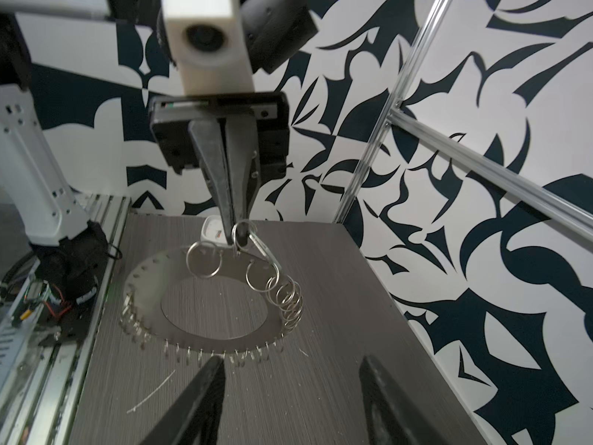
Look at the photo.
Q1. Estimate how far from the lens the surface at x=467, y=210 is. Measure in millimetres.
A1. It's about 601 millimetres away.

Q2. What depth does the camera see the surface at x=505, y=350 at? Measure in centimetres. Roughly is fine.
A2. 52 centimetres, roughly.

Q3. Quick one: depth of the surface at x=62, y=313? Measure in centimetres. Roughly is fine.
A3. 43 centimetres.

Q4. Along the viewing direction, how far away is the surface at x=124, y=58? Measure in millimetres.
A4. It's 539 millimetres away.

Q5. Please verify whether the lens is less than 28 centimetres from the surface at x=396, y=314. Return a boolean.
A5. False

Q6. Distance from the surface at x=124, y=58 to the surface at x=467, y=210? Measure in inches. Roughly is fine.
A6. 33 inches

